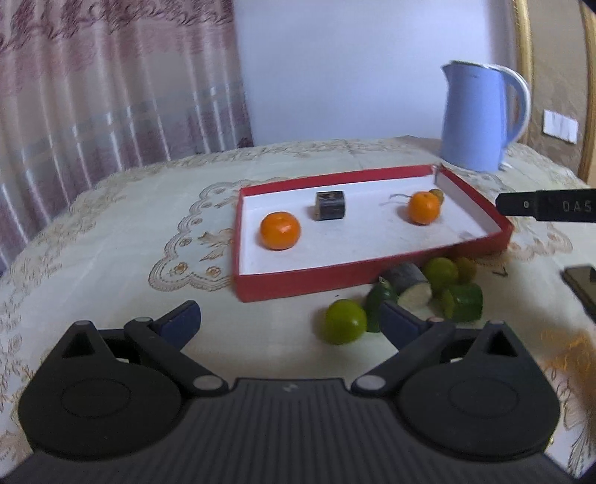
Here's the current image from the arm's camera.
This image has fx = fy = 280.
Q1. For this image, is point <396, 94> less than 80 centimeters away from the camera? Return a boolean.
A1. False

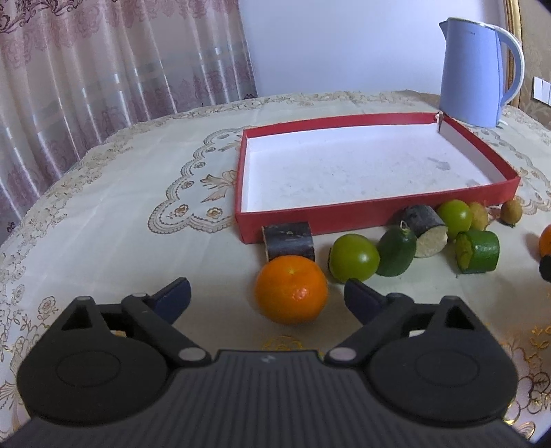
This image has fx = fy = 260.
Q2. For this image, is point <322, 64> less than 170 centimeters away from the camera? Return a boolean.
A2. True

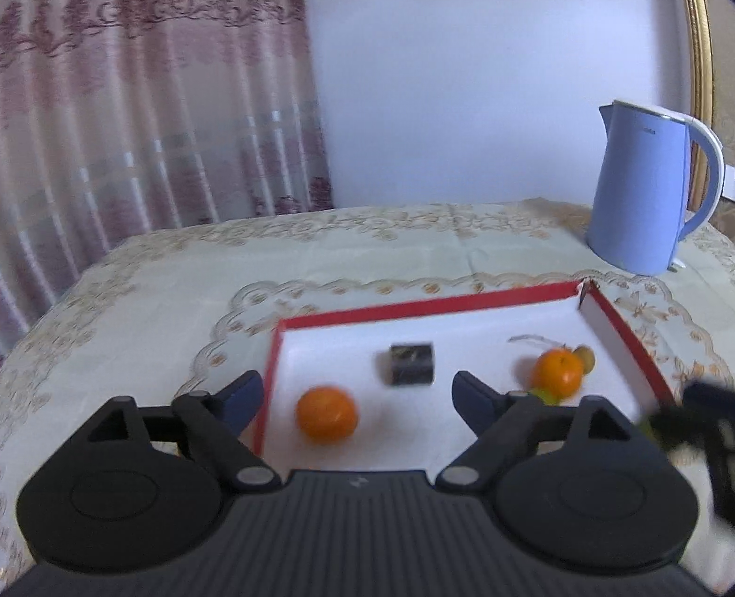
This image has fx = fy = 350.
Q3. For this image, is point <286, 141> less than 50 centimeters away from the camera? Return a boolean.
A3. False

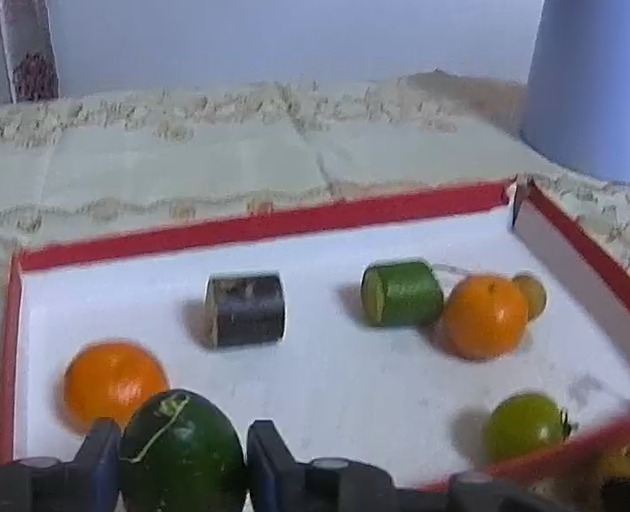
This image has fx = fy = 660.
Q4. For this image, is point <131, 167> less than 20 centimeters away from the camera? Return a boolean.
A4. False

